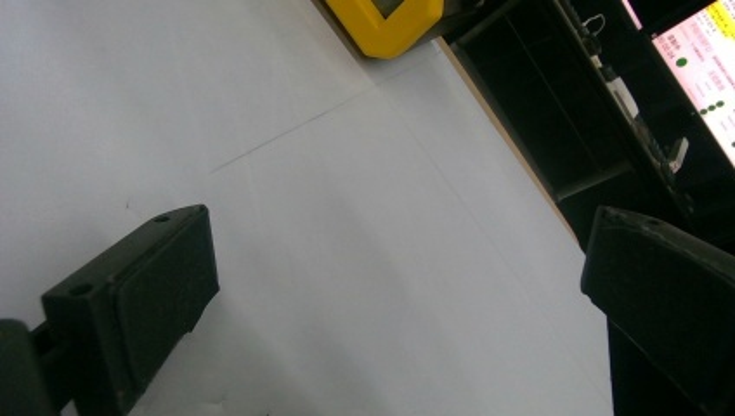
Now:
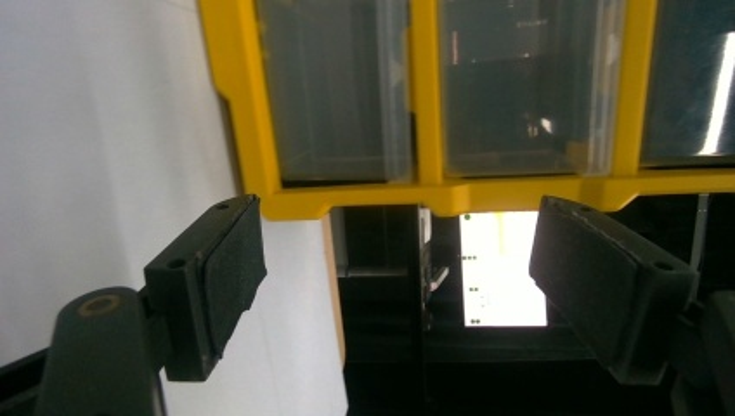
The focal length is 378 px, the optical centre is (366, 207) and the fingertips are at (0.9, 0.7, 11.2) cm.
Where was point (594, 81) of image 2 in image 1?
out of view
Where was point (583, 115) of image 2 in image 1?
out of view
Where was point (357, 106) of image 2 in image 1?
out of view
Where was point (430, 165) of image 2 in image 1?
out of view
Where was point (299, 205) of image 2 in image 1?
[408, 17]
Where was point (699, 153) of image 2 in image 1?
out of view
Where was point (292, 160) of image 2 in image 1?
out of view
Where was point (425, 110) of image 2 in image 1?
out of view
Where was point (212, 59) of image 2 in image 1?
out of view
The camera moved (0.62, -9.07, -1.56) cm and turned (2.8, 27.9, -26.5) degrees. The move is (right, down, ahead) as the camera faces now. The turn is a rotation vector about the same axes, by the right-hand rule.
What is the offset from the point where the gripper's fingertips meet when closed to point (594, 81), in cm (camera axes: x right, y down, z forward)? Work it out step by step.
Same point in image 1: out of view, so can't triangulate
Estimated depth: about 17.8 cm
Right of the camera = (x - centre x) * depth / focal length = (594 - 366) * 17.8 / 378 = 10.7 cm
Down from the camera = (y - centre y) * depth / focal length = (81 - 207) * 17.8 / 378 = -5.9 cm
Offset = (right, down, depth) - fingertips = (10.7, -5.9, 17.8) - (0.9, 0.7, 11.2) = (9.8, -6.6, 6.6) cm
Between the fingers? no
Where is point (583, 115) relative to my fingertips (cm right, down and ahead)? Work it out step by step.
Same point in image 1: out of view, so can't triangulate
Estimated depth: about 18.3 cm
Right of the camera = (x - centre x) * depth / focal length = (583 - 366) * 18.3 / 378 = 10.5 cm
Down from the camera = (y - centre y) * depth / focal length = (115 - 207) * 18.3 / 378 = -4.5 cm
Offset = (right, down, depth) - fingertips = (10.5, -4.5, 18.3) - (0.9, 0.7, 11.2) = (9.6, -5.2, 7.1) cm
Between the fingers? no
